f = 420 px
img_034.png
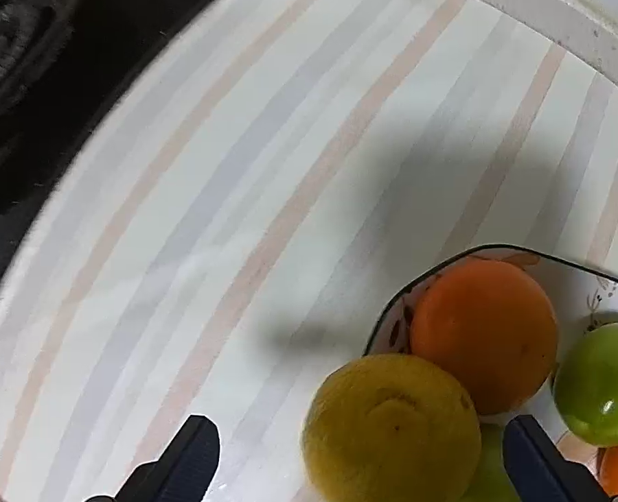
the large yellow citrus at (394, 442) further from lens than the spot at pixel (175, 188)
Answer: No.
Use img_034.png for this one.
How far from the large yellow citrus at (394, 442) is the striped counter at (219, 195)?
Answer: They're about 16.1 centimeters apart.
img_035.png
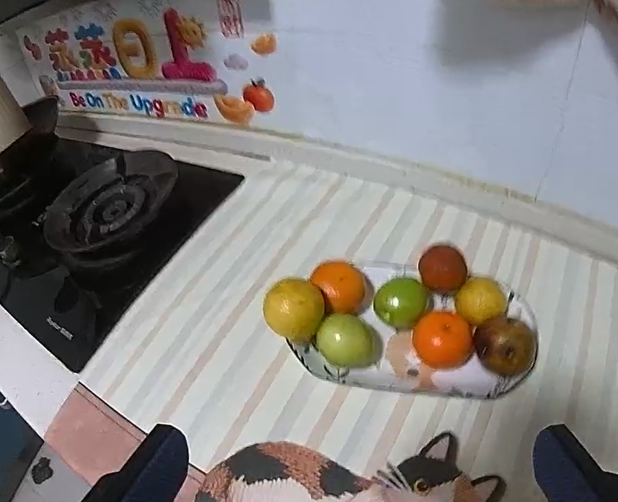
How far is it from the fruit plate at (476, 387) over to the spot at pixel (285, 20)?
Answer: They're about 52.4 centimeters apart.
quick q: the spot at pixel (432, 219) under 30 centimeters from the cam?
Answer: No.
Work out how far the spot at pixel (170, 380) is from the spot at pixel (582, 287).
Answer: That's roughly 53.3 centimeters.
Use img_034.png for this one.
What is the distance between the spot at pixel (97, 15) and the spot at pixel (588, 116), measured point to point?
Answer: Somewhere around 37.1 centimeters.
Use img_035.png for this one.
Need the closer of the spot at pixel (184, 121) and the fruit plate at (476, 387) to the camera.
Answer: The fruit plate at (476, 387), by the look of it.
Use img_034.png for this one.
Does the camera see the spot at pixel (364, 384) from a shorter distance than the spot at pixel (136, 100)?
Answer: Yes.
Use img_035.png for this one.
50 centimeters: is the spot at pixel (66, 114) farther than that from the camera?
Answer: Yes.
